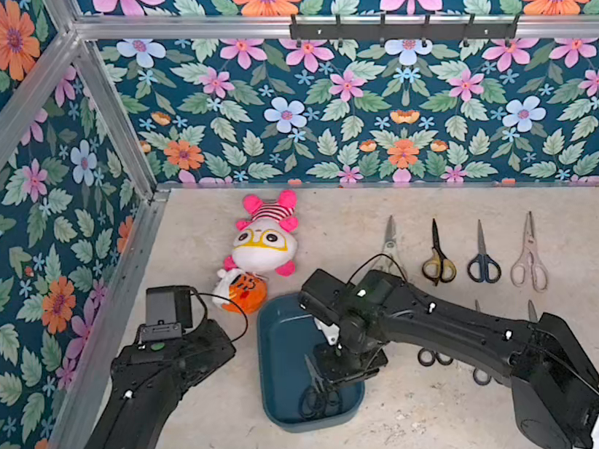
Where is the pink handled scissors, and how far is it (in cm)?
(530, 268), 108.6 cm
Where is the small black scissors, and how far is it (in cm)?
(484, 267), 108.1 cm
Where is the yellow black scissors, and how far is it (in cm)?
(439, 268), 107.4 cm
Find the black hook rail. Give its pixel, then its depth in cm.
(339, 31), 94.2 cm
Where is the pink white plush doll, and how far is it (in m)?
(264, 244), 1.031 m
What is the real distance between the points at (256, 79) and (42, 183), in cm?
42.5
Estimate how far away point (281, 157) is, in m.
1.218
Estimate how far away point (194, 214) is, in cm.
119.0
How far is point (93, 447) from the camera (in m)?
0.483
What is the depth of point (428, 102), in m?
1.106
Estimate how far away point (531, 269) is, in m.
1.084
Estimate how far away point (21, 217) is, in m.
0.865
